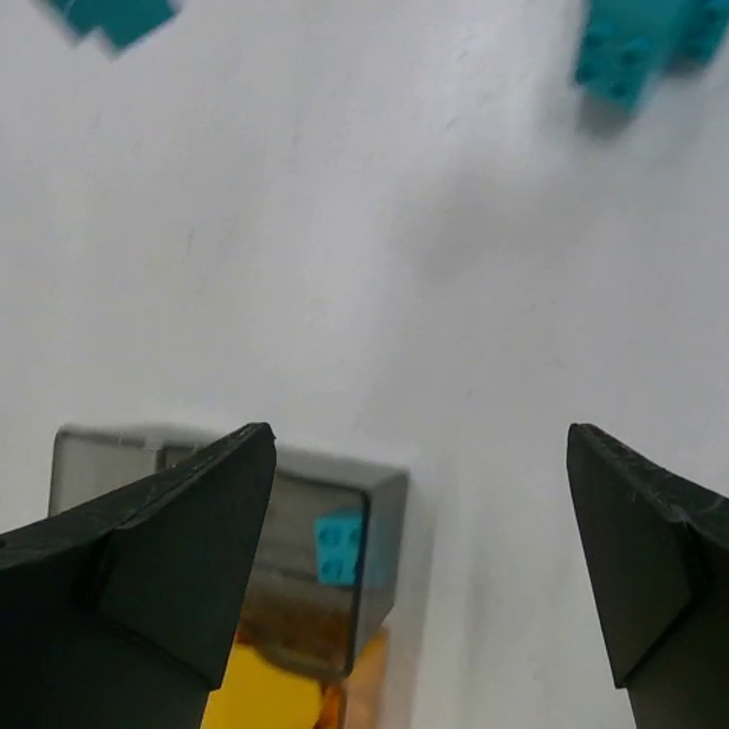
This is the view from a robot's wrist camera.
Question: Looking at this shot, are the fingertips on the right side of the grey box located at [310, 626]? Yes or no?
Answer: Yes.

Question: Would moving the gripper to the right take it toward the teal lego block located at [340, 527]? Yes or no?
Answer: No.

